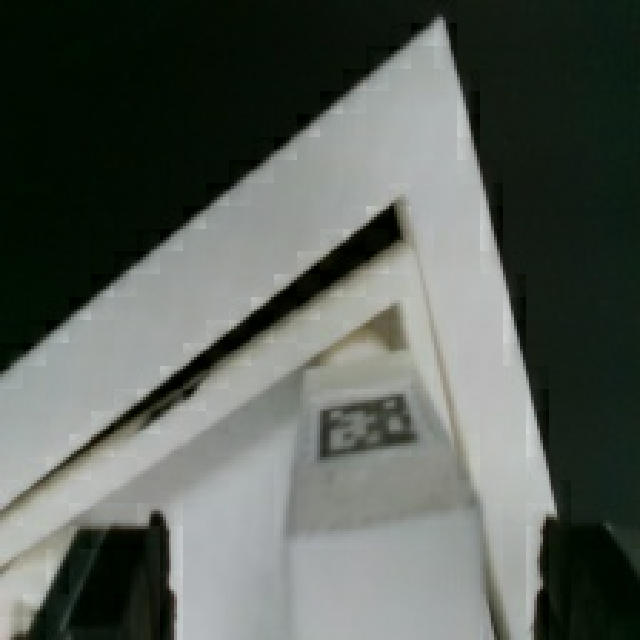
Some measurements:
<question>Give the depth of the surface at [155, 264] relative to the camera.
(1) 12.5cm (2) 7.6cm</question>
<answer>1</answer>
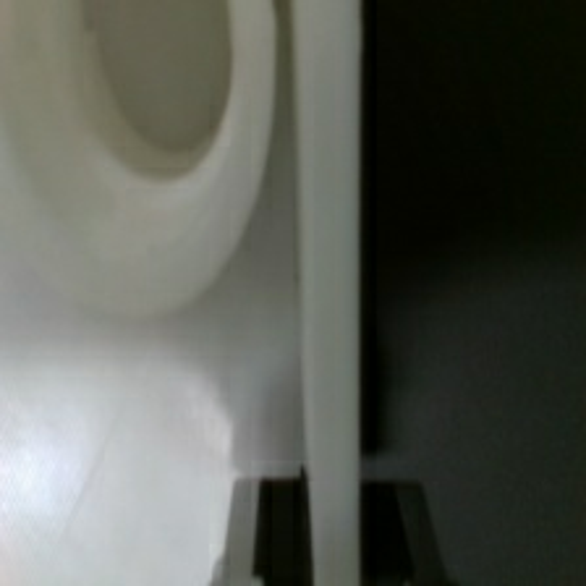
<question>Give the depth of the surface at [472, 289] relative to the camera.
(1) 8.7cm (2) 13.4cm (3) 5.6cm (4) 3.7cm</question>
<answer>1</answer>
